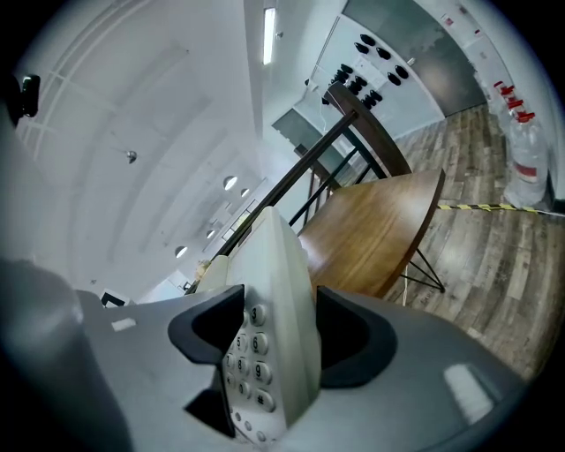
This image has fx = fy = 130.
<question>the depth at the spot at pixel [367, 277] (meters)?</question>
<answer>0.299 m</answer>
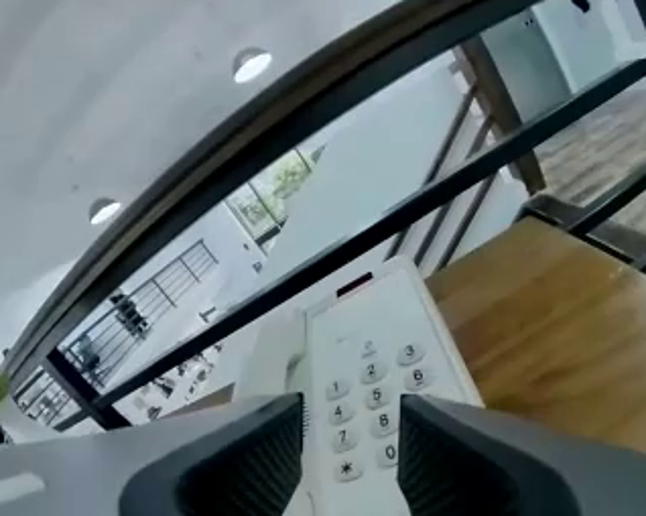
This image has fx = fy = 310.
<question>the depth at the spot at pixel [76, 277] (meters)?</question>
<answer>0.546 m</answer>
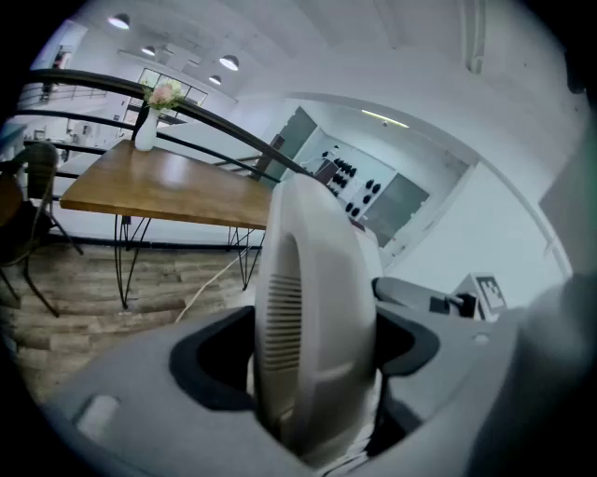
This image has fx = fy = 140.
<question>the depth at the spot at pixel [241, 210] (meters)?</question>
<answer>0.703 m</answer>
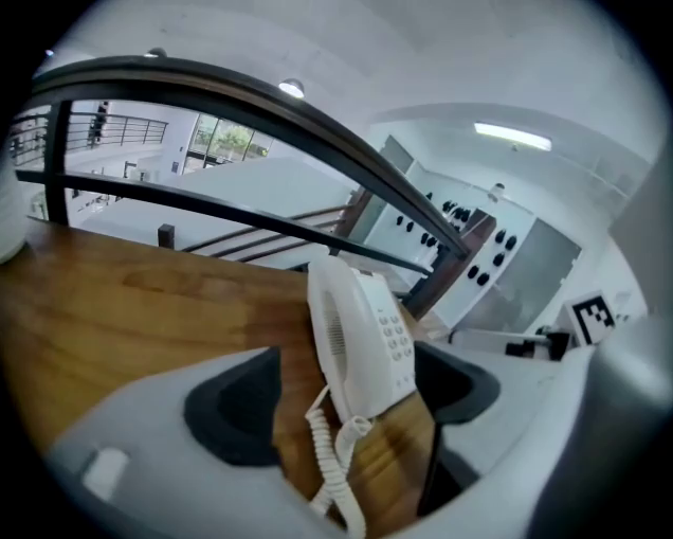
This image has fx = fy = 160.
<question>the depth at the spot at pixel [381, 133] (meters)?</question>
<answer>2.652 m</answer>
